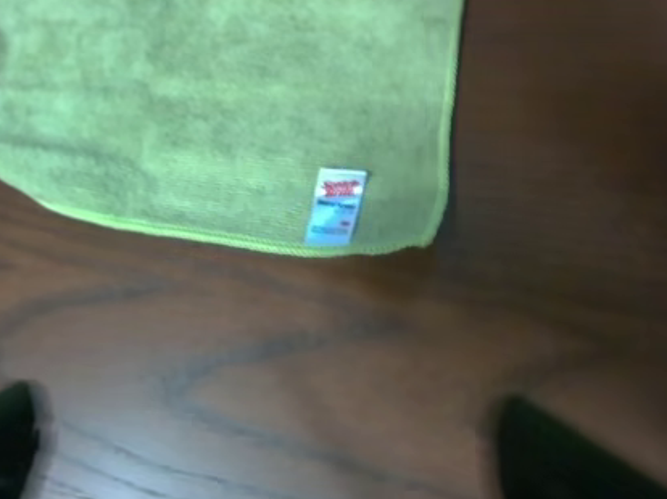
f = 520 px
Would the gripper have to move left or right to meet the lime-green microfiber cloth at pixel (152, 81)? left
left or right of the gripper, the tag? right
What advance is still needed to bring the fingertips level with the tag? Use centimetres. A rough figure will do. Number only. 16
The lime-green microfiber cloth: how far in front of the fingers, along the direction the hand points? Use centimetres. A rough figure will do. Number only. 20
